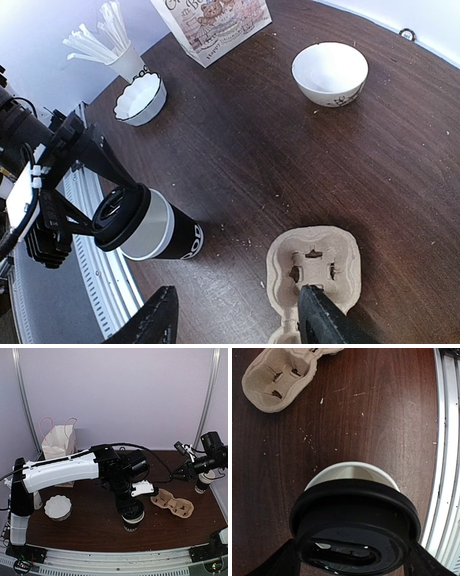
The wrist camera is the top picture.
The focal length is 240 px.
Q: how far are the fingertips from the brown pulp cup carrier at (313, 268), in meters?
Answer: Looks like 0.22 meters.
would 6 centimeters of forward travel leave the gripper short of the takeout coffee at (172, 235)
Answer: Yep
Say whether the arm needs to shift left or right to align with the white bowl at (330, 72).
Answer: Confirmed: right.
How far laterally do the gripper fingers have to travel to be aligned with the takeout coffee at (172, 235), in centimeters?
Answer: Should be 7 centimeters to the left.
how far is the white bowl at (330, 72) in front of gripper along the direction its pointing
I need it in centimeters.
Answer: About 34 centimeters.
